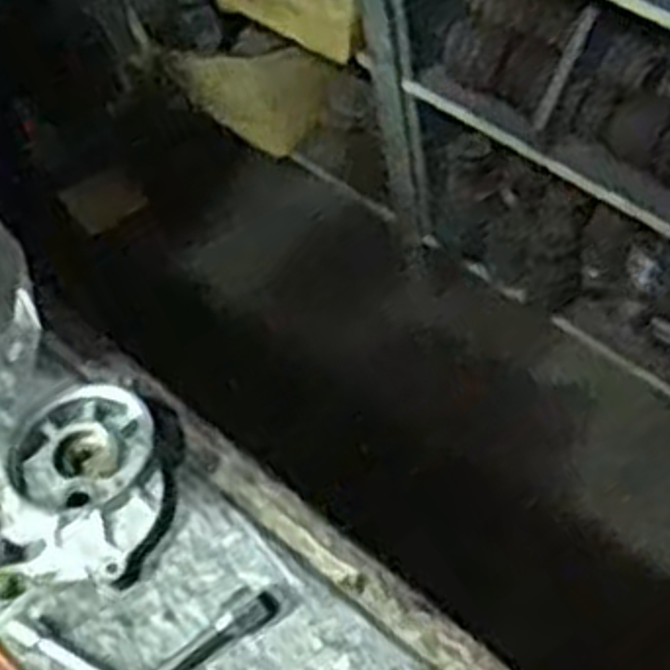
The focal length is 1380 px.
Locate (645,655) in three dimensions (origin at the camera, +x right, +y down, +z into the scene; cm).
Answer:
(46.8, 48.1, 206.9)

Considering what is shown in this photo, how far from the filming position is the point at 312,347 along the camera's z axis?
2200 mm

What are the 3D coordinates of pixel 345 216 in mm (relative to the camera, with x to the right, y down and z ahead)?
(17, -176, 2045)

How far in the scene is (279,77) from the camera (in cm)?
194.6

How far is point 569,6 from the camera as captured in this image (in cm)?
149.9

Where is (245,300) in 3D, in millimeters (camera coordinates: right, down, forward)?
(-140, -56, 2230)

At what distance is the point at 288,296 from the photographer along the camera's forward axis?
2.18m

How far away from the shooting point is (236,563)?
0.75 m

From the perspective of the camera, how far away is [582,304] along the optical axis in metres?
1.78

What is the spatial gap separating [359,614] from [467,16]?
3.309 ft

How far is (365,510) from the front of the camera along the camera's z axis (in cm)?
229.2

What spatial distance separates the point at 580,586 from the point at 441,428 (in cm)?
32.0

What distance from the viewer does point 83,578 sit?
0.74m

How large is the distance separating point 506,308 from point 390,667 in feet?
4.07

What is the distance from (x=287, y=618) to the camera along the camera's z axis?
72.1 cm

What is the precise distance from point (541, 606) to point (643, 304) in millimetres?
676
